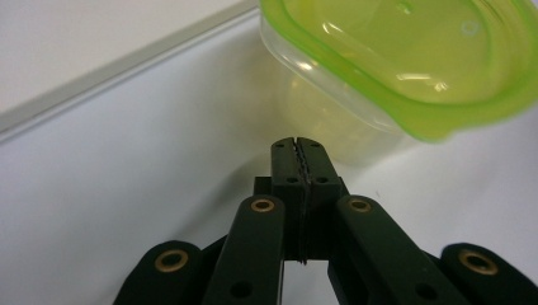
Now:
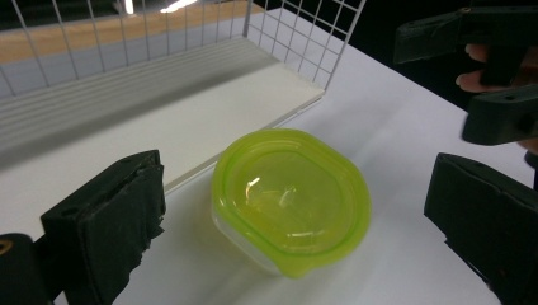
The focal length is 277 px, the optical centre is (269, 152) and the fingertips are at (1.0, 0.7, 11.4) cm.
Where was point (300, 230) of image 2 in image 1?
[420, 71]
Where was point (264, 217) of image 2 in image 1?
[354, 46]
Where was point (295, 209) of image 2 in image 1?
[408, 39]
